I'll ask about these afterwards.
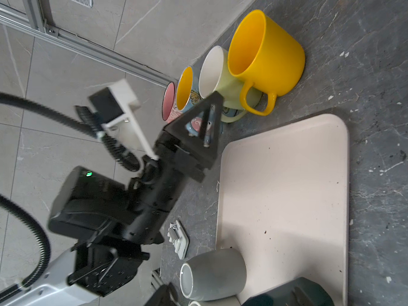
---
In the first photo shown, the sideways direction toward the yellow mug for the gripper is right.
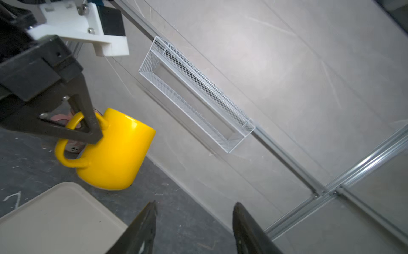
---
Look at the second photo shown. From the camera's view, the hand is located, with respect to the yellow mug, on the right.
